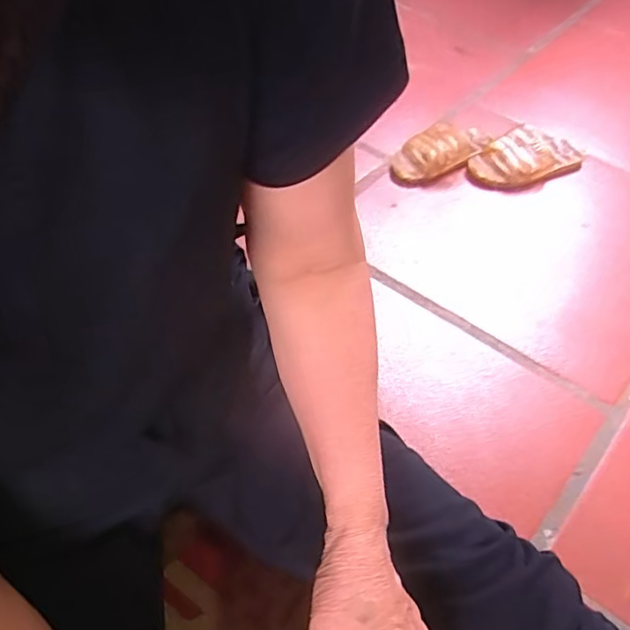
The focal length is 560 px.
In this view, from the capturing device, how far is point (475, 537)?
451 mm

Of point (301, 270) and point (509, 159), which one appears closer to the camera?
point (301, 270)

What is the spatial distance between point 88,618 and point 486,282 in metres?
0.703

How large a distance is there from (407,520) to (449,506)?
38mm

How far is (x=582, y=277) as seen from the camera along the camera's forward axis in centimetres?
88.8

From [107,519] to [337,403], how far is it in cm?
19.8

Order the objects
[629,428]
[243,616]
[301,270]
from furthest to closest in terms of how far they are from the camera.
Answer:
[629,428] → [243,616] → [301,270]

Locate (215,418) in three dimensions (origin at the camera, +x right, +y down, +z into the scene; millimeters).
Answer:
(-73, 77, 397)

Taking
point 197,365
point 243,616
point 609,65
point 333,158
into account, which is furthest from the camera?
point 609,65

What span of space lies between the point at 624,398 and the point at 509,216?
362mm

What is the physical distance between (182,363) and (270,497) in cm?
16.9

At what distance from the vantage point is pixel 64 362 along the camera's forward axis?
0.254 m

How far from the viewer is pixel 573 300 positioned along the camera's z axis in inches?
33.32

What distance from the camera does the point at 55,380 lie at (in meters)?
0.257

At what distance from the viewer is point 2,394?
0.240m

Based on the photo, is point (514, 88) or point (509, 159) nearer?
point (509, 159)

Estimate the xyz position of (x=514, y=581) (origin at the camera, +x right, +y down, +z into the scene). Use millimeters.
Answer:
(157, 212, 428)

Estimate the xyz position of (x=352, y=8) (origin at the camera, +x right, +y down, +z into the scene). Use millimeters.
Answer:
(15, -128, 268)

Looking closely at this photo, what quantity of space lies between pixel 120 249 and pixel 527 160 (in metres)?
0.895

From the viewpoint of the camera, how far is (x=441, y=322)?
80.9 cm

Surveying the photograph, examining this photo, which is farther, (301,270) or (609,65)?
(609,65)

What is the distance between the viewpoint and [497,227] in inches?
37.98

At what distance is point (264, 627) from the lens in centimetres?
51.6
